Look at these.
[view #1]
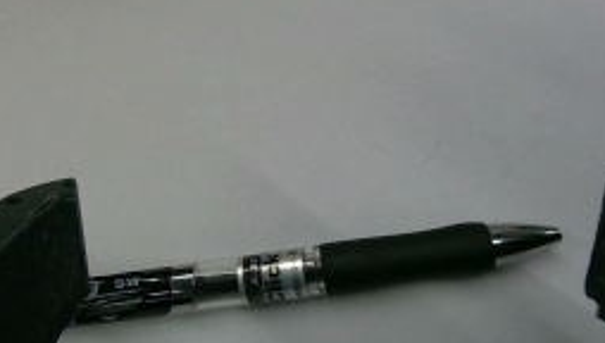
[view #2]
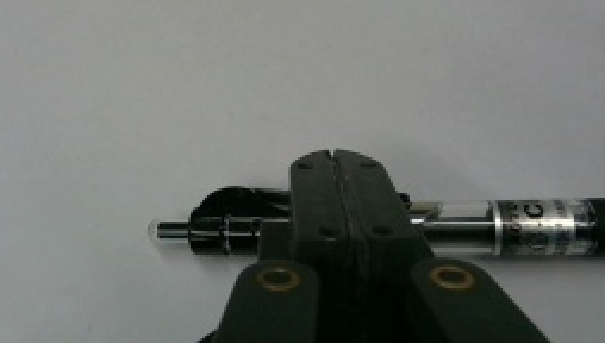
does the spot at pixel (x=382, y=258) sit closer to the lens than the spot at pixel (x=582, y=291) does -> yep
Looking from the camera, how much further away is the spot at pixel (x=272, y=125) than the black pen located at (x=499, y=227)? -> around 3.5 centimeters
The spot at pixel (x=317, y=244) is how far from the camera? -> around 7.7 centimeters
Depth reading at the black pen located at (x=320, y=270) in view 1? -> around 12.0 centimeters
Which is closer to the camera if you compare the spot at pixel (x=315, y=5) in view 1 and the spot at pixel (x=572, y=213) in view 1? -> the spot at pixel (x=572, y=213) in view 1
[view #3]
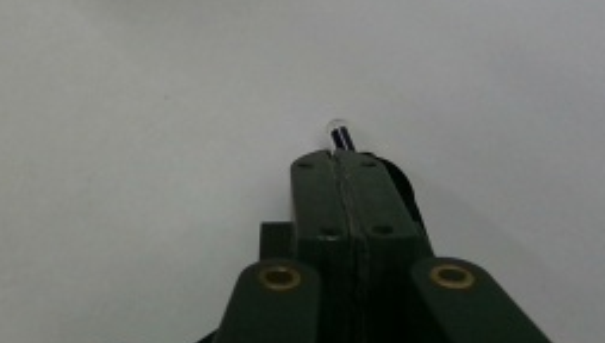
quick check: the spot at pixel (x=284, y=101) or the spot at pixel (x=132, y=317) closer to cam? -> the spot at pixel (x=132, y=317)
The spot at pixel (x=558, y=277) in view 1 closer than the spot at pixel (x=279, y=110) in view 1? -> yep
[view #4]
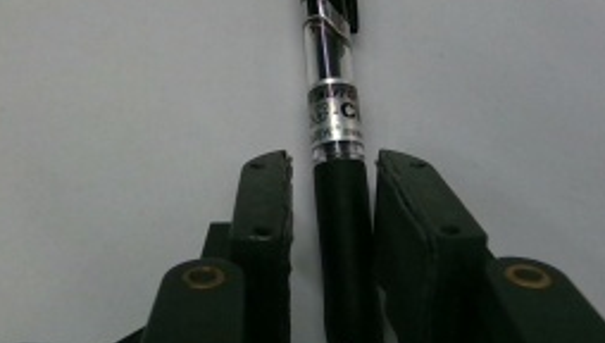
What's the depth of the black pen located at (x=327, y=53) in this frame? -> around 10.8 centimeters
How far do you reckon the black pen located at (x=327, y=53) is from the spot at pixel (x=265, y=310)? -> around 5.7 centimeters
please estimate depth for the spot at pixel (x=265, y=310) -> around 7.4 centimeters
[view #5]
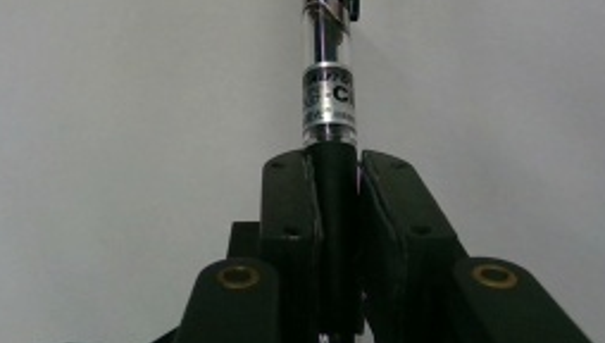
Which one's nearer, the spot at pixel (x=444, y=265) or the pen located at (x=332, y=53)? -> the spot at pixel (x=444, y=265)
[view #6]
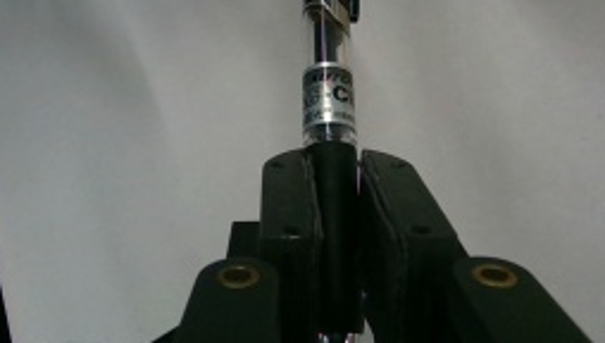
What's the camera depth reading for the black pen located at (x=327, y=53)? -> around 10.6 centimeters
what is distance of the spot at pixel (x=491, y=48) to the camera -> around 17.8 centimeters
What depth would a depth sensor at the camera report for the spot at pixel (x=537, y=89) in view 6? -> around 17.1 centimeters
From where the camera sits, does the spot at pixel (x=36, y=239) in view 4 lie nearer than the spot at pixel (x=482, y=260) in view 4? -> nope
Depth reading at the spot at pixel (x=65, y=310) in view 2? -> around 12.3 centimeters
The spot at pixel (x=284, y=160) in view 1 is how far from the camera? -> around 14.6 centimeters
